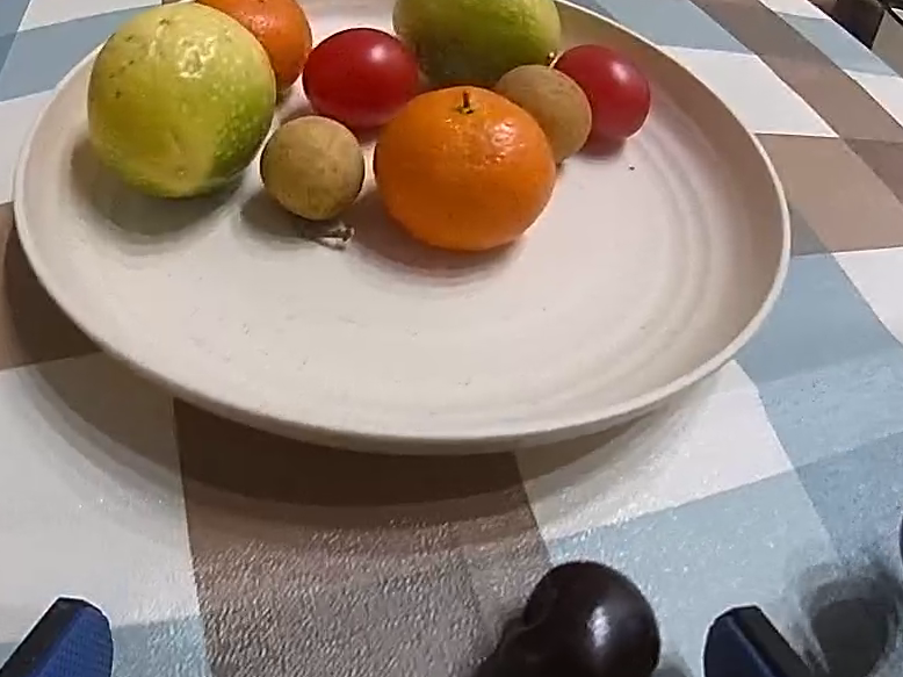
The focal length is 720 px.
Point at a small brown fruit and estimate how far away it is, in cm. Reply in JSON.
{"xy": [311, 166], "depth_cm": 15.5}
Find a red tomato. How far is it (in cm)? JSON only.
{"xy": [360, 78], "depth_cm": 18.0}
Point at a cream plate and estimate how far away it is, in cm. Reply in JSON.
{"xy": [427, 346], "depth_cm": 15.3}
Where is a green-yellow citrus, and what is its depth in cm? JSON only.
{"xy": [178, 96], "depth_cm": 14.2}
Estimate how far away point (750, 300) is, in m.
0.14
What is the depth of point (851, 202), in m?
0.21
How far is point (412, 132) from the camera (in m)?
0.15
